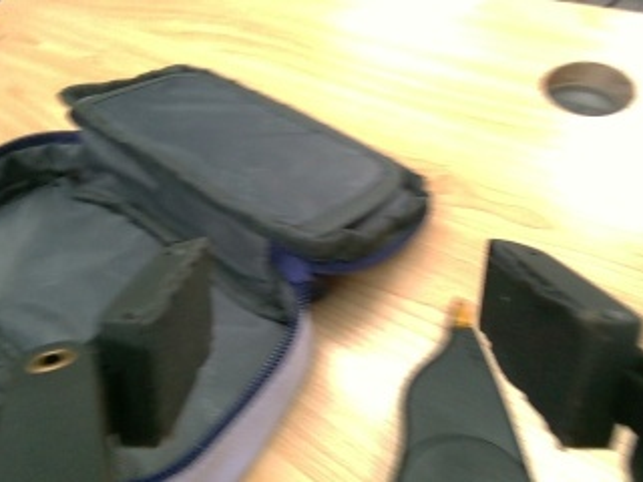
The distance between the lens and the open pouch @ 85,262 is 0.23 metres.
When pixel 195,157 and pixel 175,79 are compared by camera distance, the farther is pixel 175,79.
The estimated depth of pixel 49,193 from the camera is 0.25 metres.
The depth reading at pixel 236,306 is 0.20 metres.
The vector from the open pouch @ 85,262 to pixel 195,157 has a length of 0.09 metres.
